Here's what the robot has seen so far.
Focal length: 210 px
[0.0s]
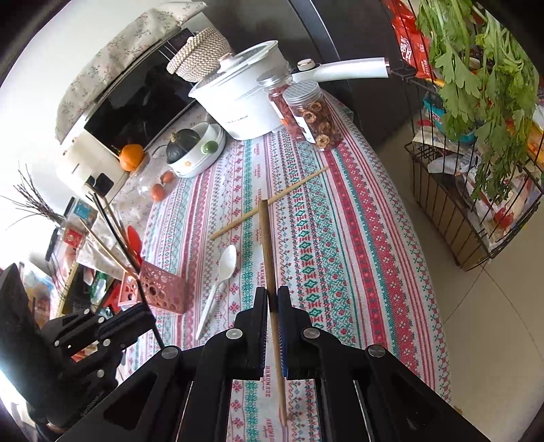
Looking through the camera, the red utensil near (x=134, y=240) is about 257 mm away.
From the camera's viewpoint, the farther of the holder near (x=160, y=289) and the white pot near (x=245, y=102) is the white pot.
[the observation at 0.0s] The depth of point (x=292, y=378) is 68 mm.
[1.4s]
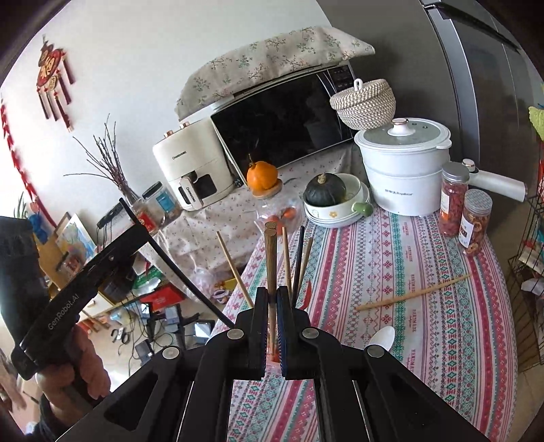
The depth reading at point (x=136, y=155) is 771 mm.
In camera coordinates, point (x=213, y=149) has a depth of 648 mm.
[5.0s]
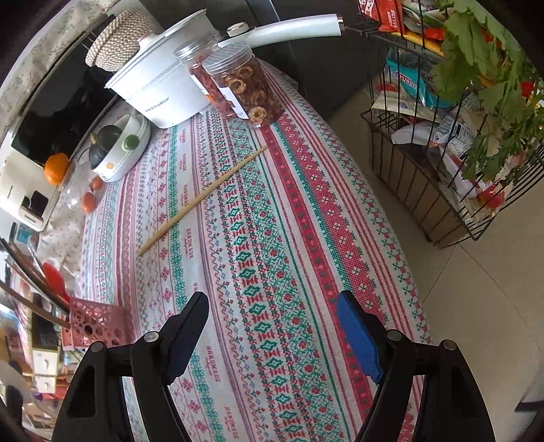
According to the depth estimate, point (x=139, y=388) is 44 mm from the camera.
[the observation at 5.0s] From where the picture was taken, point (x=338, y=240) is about 177 mm away.
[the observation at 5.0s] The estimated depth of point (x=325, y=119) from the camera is 586 mm.
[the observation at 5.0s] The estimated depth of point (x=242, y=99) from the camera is 211 mm.
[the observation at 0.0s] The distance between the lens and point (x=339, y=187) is 291 mm.
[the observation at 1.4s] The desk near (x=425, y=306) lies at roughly 268 mm from the camera.
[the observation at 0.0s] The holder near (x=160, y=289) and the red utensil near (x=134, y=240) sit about 94 mm from each other.
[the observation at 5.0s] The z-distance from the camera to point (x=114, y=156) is 304 mm.
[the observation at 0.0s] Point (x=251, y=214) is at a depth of 351 mm.
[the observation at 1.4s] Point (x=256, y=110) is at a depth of 510 mm.
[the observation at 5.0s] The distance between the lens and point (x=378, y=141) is 342 mm.
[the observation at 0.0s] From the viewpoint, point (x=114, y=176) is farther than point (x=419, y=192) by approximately 164 mm.
